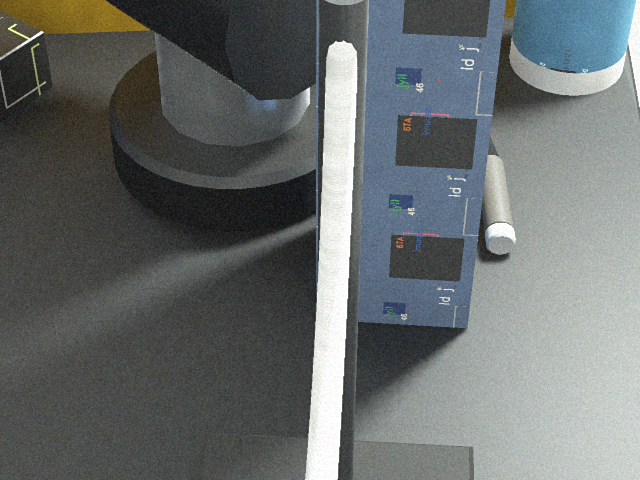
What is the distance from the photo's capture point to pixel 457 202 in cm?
55.9

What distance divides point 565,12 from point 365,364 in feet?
0.754

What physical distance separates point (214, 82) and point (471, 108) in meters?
0.149

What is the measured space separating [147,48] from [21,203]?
0.462 ft

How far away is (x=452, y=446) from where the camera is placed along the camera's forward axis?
0.546 meters

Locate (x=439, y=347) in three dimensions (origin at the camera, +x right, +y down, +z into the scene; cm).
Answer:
(5.4, 4.8, 60.4)

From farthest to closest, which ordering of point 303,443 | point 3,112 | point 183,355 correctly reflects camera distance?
point 3,112 > point 183,355 > point 303,443

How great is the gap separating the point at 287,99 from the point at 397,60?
0.142m

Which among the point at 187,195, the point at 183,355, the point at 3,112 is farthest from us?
the point at 3,112

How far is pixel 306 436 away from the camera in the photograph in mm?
568

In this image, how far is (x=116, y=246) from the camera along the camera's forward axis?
0.650 m

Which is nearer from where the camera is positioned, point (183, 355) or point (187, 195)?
point (183, 355)

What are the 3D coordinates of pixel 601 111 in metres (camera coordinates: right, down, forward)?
(0.152, -0.069, 0.727)

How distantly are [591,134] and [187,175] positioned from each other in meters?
0.222

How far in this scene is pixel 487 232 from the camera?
2.112 ft

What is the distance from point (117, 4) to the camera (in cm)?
62.5

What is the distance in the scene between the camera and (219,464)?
0.539m

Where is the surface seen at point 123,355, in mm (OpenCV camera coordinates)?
(-88, 51, 600)

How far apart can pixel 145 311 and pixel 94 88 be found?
0.173m

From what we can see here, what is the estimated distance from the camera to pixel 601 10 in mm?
700

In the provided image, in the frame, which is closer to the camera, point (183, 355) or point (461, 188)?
point (461, 188)

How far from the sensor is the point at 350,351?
0.463 m
